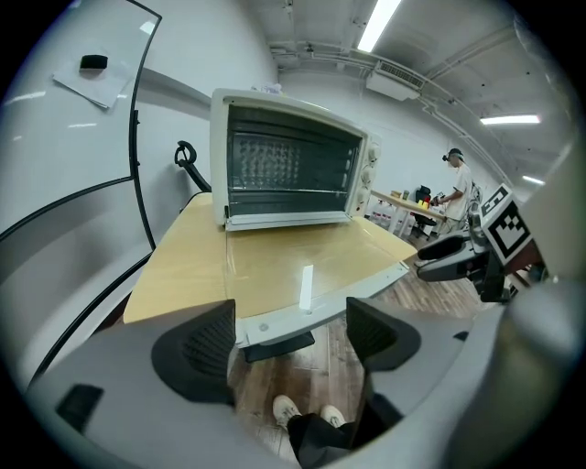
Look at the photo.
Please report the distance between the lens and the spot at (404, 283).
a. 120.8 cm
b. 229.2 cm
a
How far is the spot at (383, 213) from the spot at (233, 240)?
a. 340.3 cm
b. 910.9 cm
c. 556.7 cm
a
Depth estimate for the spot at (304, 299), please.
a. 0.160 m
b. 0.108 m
a
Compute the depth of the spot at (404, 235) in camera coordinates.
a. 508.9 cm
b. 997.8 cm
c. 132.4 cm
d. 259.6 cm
d
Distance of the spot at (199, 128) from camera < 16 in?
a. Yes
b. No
b
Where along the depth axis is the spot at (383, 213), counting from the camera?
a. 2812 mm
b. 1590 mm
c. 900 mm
a
